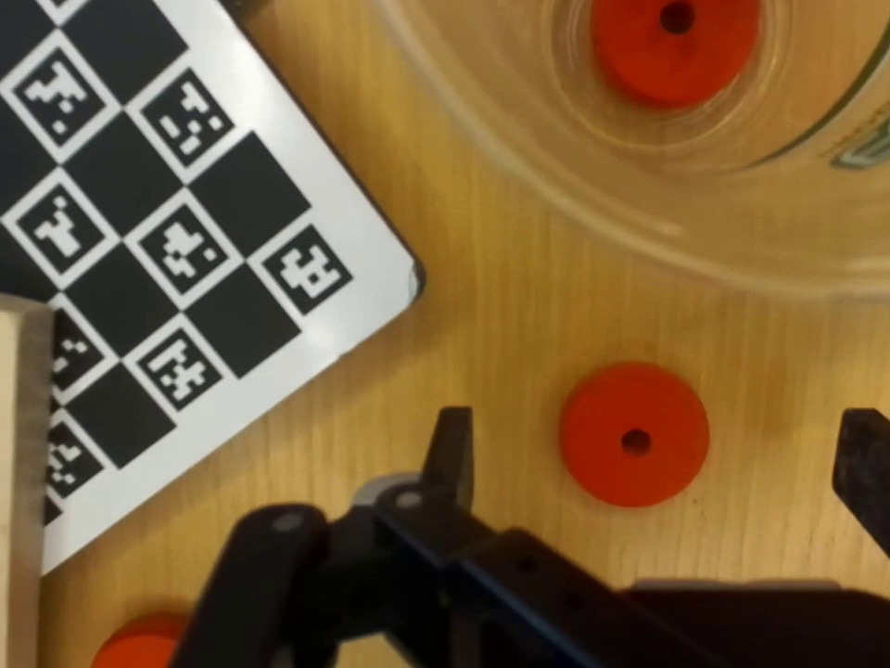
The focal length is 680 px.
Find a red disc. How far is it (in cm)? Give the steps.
Pixel: (635, 418)
Edges: (560, 434), (708, 434)
Apparent size = 708 − 560 = 148 px
True size ≈ 3.6 cm
Distance = focal length × true size ÷ apparent size = 680 × 3.6 ÷ 148 = 16.5 cm
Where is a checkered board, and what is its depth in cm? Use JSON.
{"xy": [149, 200], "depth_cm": 14.9}
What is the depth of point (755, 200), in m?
0.165
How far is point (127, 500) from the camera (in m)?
0.167
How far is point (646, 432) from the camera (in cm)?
16.8
